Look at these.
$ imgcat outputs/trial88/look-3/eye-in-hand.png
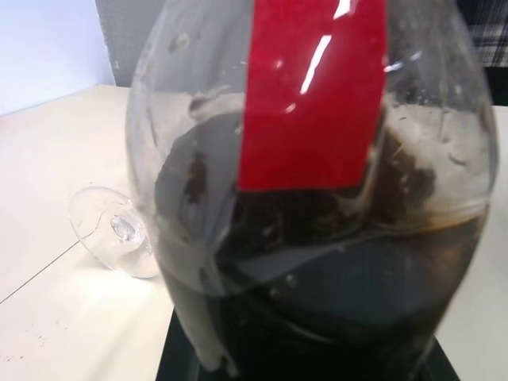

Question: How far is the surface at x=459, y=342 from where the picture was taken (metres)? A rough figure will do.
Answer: About 0.17 m.

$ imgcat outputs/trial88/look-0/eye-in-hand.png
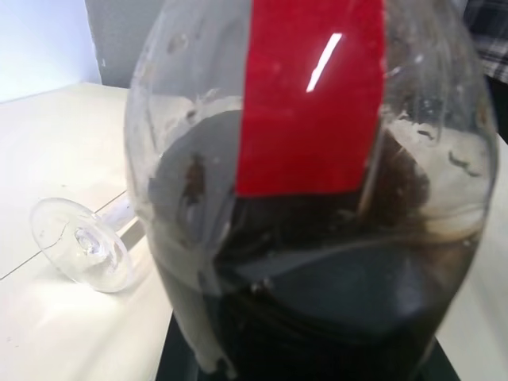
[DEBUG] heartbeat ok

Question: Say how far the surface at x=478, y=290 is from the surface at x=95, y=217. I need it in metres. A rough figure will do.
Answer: I get 0.26 m.

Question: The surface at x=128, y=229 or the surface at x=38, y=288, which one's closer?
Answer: The surface at x=38, y=288 is nearer the lens.

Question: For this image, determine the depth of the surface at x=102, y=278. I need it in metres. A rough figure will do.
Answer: 0.21 m, roughly.

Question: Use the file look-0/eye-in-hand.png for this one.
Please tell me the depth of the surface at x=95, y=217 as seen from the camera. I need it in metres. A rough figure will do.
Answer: Maybe 0.18 m.

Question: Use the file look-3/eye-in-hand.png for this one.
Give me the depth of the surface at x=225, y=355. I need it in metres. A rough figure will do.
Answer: That's 0.07 m.

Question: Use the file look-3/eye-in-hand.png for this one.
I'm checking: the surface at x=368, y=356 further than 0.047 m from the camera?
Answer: Yes

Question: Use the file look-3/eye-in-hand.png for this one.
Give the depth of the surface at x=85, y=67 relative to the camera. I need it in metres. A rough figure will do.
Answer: I'd estimate 0.67 m.

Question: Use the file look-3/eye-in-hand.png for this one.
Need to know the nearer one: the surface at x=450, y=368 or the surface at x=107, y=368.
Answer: The surface at x=450, y=368 is closer to the camera.

